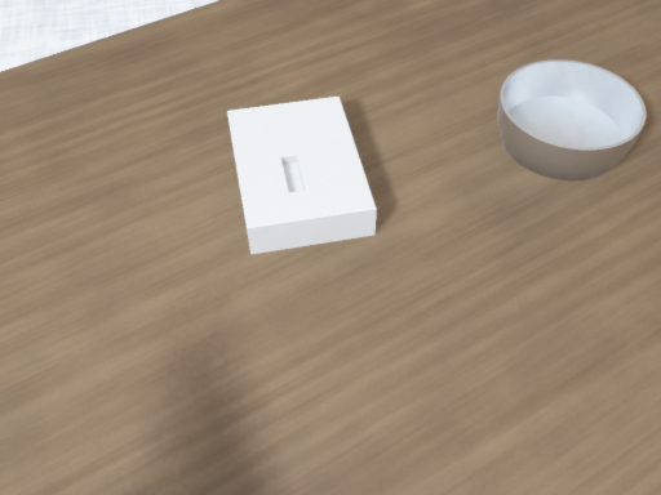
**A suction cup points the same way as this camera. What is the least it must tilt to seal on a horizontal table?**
Around 40°

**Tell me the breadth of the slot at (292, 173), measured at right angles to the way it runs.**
Around 0.7 cm

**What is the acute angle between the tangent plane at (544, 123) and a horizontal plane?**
Around 0°

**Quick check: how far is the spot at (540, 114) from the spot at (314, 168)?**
Around 12.8 cm

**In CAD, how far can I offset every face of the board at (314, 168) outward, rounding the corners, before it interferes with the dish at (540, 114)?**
Around 7.3 cm

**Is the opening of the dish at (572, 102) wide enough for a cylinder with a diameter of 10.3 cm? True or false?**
False

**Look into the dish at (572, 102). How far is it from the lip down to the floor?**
Around 2.0 cm

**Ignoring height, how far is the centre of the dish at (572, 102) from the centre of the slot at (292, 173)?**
Around 13.9 cm

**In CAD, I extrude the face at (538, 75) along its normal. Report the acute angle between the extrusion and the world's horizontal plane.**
Around 5°

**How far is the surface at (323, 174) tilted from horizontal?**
Around 0°

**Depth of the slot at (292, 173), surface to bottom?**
Around 0.4 cm

